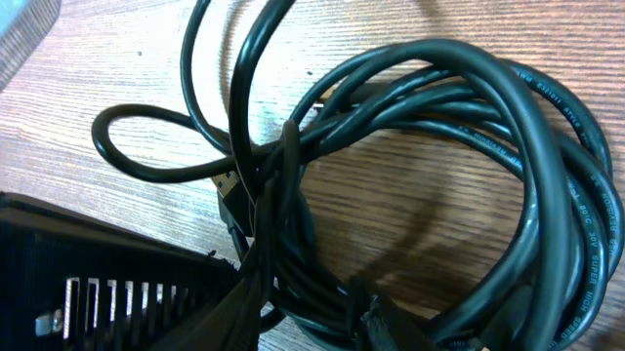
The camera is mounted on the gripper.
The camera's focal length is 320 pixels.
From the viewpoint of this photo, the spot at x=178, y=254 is 11 centimeters away.
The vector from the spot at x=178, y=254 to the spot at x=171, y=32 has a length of 15 centimeters.
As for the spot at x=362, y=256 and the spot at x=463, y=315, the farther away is the spot at x=362, y=256.
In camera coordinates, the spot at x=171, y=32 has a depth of 19 centimeters.
